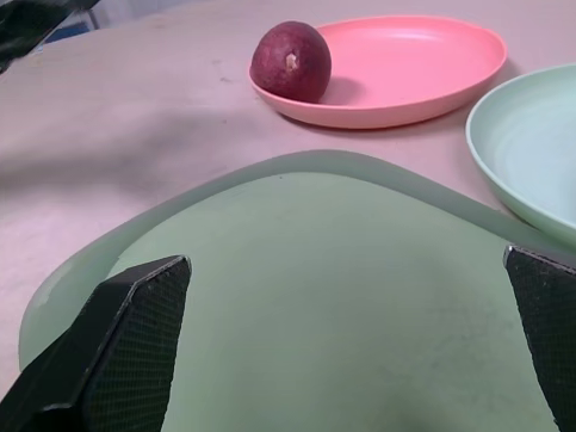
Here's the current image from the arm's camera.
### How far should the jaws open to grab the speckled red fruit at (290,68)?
5.6 centimeters.

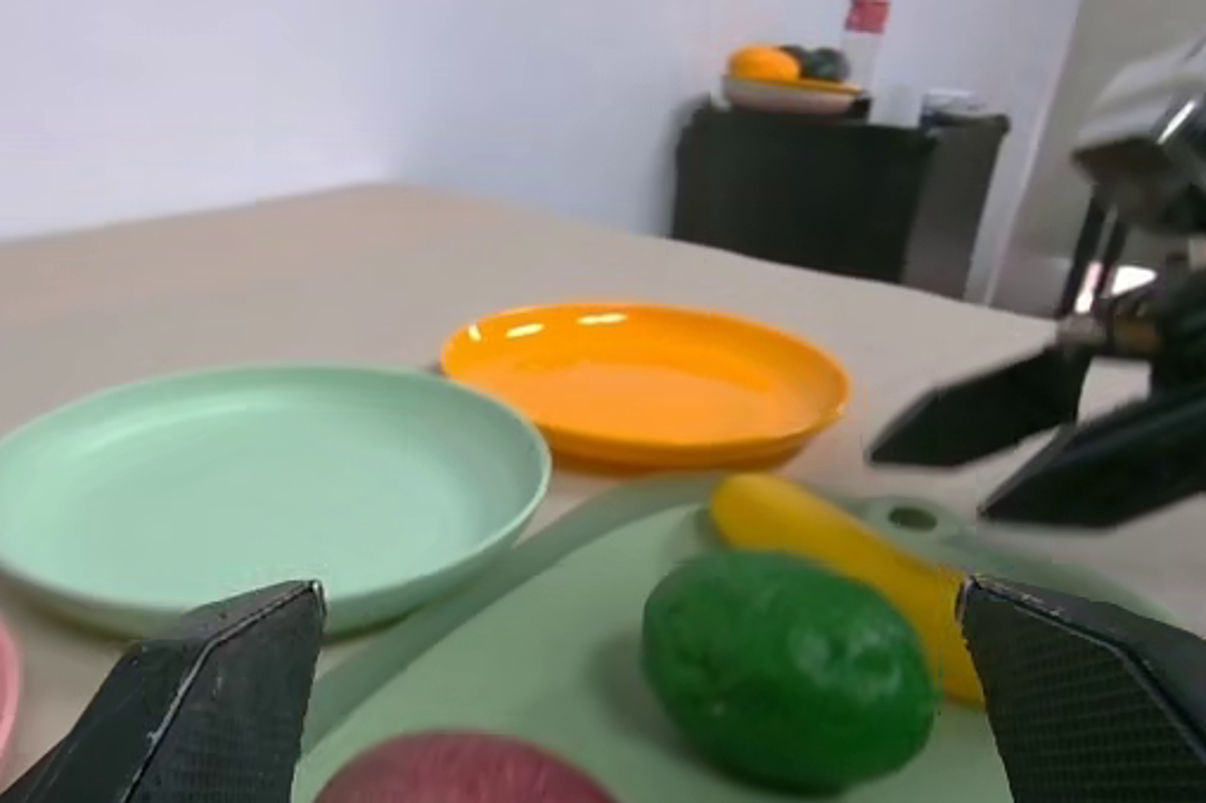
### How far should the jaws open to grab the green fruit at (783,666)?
6.8 centimeters.

